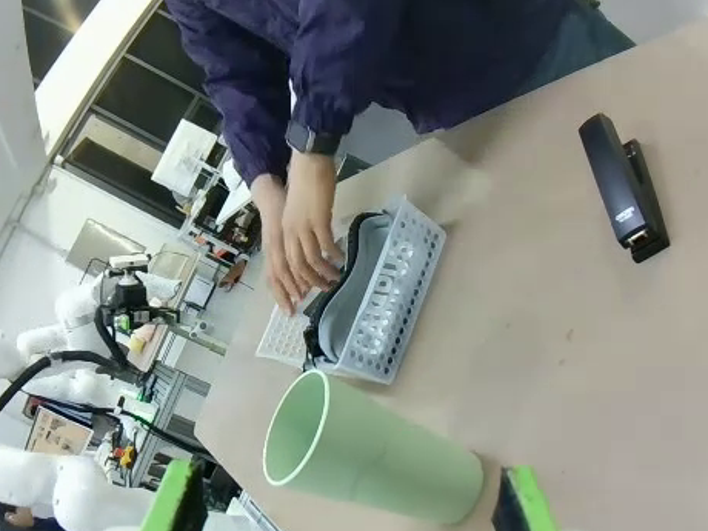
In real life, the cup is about 17 centimeters long.
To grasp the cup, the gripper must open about 7 centimeters.
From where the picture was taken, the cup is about 37 centimeters away.
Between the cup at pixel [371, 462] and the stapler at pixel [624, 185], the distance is 27 centimeters.
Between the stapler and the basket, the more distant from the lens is the basket.
